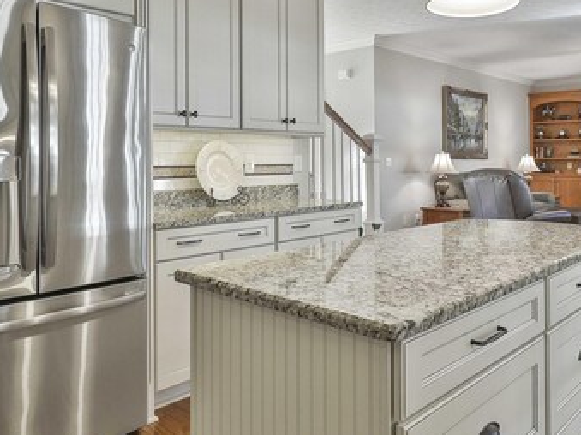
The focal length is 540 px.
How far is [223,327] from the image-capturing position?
1367mm

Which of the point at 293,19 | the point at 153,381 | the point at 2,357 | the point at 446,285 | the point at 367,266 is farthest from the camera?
the point at 293,19

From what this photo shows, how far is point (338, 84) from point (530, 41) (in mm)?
2457

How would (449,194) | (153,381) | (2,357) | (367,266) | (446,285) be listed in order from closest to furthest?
(446,285) < (367,266) < (2,357) < (153,381) < (449,194)

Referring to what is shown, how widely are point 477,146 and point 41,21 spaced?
23.7 ft

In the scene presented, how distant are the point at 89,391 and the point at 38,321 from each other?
15.6 inches

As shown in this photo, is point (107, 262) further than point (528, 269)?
Yes

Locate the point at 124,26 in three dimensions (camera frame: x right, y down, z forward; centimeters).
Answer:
(-70, -81, 228)

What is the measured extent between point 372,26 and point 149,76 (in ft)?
12.2

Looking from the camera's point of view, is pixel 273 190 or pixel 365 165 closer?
pixel 273 190

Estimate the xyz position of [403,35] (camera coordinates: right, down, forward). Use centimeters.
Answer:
(133, -214, 612)

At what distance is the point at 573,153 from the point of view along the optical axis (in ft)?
31.5

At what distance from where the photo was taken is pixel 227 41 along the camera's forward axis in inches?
123

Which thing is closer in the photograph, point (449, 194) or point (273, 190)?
point (273, 190)

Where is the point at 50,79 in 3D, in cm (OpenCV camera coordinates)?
(-89, -52, 206)

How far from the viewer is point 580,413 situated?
1.75 m

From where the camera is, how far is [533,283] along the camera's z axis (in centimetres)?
143

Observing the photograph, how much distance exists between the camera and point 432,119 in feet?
23.9

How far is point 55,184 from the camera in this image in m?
2.12

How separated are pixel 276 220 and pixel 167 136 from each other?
83 centimetres

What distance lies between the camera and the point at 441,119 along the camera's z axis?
7426 mm

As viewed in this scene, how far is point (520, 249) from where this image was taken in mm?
1726

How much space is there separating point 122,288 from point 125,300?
55 mm
